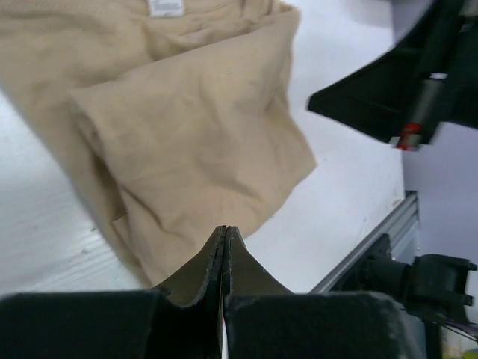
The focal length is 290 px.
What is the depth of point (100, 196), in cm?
19.8
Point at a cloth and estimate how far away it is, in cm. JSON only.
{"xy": [161, 114], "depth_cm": 17.9}
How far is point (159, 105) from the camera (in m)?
0.176
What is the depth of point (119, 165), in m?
0.175
